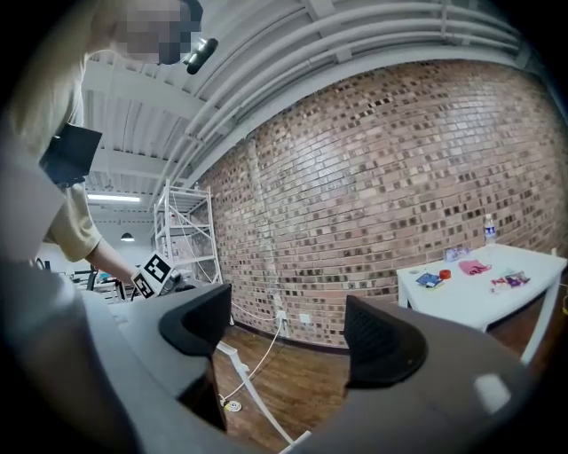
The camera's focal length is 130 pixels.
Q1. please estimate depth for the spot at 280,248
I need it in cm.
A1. Maybe 115.1 cm.

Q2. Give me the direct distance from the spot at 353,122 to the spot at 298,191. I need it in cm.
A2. It comes to 69.7 cm.

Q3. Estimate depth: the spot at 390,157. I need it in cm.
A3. That's 70.4 cm.

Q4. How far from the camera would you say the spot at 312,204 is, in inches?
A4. 39.4 in from the camera.

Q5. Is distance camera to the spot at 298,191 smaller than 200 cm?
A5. Yes

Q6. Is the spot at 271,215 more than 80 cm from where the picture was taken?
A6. Yes

